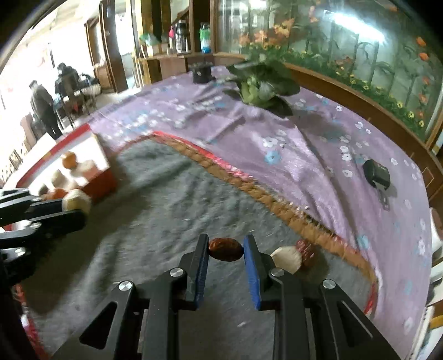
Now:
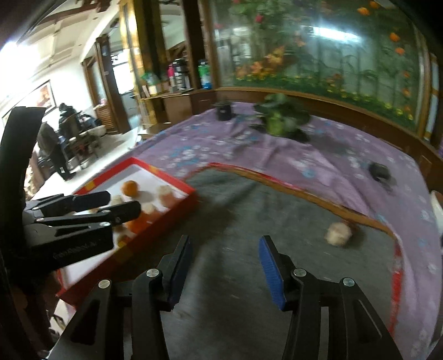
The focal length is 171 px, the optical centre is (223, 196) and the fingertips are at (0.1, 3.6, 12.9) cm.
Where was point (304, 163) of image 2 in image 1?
[271, 143]
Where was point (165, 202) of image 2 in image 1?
[86, 178]
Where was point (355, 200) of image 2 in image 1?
[330, 207]
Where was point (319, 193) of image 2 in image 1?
[275, 188]
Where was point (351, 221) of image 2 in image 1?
[311, 243]
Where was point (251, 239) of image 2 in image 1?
[154, 241]
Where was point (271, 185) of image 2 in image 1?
[208, 167]
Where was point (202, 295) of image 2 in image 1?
[91, 295]
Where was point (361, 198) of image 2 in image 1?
[339, 207]
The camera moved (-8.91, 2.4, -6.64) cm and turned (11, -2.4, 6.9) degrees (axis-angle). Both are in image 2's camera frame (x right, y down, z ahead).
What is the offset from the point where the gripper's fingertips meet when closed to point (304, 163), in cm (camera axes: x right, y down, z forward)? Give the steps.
Match in image 1: (271, 143)
Lens distortion: too large to triangulate
Depth: about 30.2 cm
Right of the camera: about 15.7 cm
Down from the camera: about -6.4 cm
Offset = (right, down, depth) - fingertips = (15.7, -6.4, 30.2) - (0.1, 3.6, 12.9) = (15.6, -10.0, 17.3) cm
Between the fingers? no
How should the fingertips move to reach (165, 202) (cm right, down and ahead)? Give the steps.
Match in image 1: (86, 178)
Lens distortion: too large to triangulate
Depth: about 24.9 cm
Right of the camera: about -8.7 cm
Down from the camera: about 0.8 cm
Offset = (right, down, depth) - fingertips = (-8.7, 0.8, 24.9) - (0.1, 3.6, 12.9) = (-8.8, -2.8, 12.0) cm
Between the fingers? no
